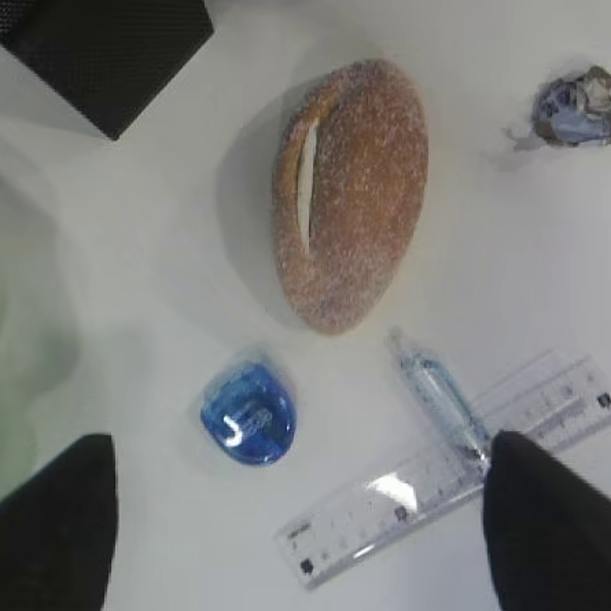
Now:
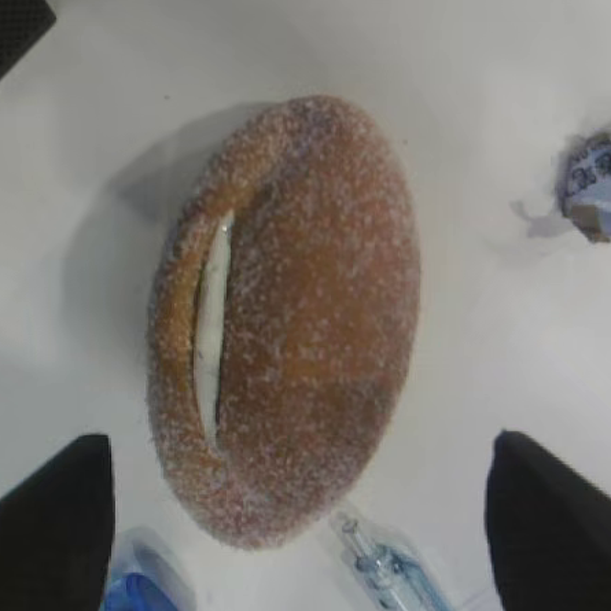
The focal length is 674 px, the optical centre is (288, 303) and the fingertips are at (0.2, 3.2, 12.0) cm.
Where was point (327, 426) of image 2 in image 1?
[371, 230]
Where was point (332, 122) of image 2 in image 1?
[375, 69]
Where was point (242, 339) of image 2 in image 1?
[323, 184]
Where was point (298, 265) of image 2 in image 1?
[354, 140]
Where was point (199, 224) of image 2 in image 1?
[300, 124]
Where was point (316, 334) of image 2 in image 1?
[364, 176]
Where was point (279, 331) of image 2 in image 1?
[343, 176]
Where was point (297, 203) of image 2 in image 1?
[353, 109]
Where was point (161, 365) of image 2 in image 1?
[279, 201]
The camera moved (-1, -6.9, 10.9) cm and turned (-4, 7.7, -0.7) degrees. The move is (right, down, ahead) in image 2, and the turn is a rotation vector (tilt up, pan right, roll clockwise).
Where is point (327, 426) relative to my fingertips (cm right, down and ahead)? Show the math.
Same point in image 1: (371, 230)
Lens distortion: small
Corrected for the turn = (371, 230) rotated by (4, -7.7, 0.7) degrees = (282, 183)
Parallax in y = 183 - 426 = -243 px
Pixels from centre = 183 - 303 = -120 px
Depth = (focal length × move down - pixels from centre × move ahead) / parallax = (674 × (-6.9) - (-120) × 10.9) / (-243) = (-4650.6 - (-1308)) / (-243) = -3342.6 / (-243) = 13.8 cm
Right of the camera = (x - centre x) × depth / focal length = (327 - 288) × 13.8 / 674 = 0.8 cm
Down from the camera = (y - centre y) × depth / focal length = (426 - 303) × 13.8 / 674 = 2.5 cm
Offset = (right, down, depth) - fingertips = (0.8, 2.5, 13.8) - (0.2, 3.2, 12.0) = (0.6, -0.7, 1.8) cm
Would closing now pinch that exact spot? no
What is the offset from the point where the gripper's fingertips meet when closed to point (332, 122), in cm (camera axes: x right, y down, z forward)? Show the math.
Same point in image 1: (375, 69)
Lens distortion: small
Corrected for the turn = (375, 69) rotated by (4, -7.7, 0.7) degrees = (288, 18)
Parallax in y = 18 - 122 = -104 px
Pixels from centre = 18 - 303 = -285 px
Depth = (focal length × move down - pixels from centre × move ahead) / parallax = (674 × (-6.9) - (-285) × 10.9) / (-104) = (-4650.6 - (-3106.5)) / (-104) = -1544.1 / (-104) = 14.8 cm
Right of the camera = (x - centre x) × depth / focal length = (332 - 288) × 14.8 / 674 = 1.0 cm
Down from the camera = (y - centre y) × depth / focal length = (122 - 303) × 14.8 / 674 = -4.0 cm
Offset = (right, down, depth) - fingertips = (1.0, -4.0, 14.8) - (0.2, 3.2, 12.0) = (0.8, -7.2, 2.8) cm
Would closing now pinch that exact spot? no
